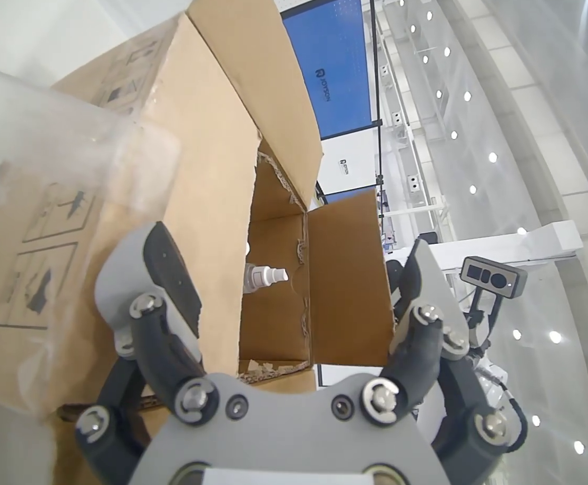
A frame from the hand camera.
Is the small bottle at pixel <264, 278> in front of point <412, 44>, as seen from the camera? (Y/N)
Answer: Y
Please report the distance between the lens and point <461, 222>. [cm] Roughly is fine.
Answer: The depth is 668cm.
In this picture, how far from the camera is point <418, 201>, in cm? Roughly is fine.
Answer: It's 695cm away.
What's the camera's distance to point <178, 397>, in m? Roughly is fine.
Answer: It's roughly 0.06m from the lens.
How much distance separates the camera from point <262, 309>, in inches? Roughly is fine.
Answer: 15in, roughly.
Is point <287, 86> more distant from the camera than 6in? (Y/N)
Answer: Y
